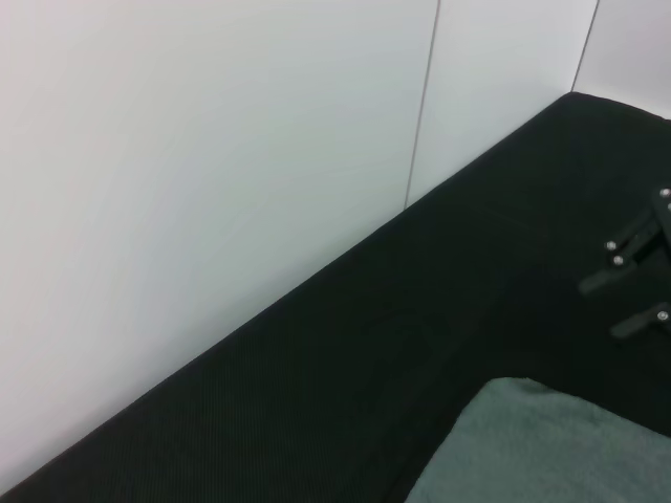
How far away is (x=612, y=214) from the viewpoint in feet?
1.836

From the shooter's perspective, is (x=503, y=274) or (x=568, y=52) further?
(x=568, y=52)

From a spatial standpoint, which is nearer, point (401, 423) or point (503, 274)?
point (401, 423)

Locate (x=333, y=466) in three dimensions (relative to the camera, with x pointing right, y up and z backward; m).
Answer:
(0.003, -0.113, -0.339)

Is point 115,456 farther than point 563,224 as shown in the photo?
No

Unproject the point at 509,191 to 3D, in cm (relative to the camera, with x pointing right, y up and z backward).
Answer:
(16.2, 5.7, -57.5)

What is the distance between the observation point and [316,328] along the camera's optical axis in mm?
417

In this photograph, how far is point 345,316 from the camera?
1.402 ft

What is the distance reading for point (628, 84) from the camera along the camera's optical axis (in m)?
0.792

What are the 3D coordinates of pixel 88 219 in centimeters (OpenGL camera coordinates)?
(-12.3, 1.8, -32.9)

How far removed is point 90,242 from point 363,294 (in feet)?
0.617

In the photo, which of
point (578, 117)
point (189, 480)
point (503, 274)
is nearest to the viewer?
point (189, 480)

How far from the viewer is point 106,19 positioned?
28.3cm

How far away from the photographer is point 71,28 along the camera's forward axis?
0.272 meters

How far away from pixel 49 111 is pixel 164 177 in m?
0.080

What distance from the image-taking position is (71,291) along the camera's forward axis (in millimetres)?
345

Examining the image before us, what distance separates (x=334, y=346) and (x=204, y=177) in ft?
0.435

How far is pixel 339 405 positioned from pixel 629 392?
0.601 feet

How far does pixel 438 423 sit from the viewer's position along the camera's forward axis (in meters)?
0.368

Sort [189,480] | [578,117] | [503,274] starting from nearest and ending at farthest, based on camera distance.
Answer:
[189,480] → [503,274] → [578,117]

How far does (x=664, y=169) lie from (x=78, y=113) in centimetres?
55.7

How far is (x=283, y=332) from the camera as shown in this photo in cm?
41.1

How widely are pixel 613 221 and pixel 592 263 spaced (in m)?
0.071
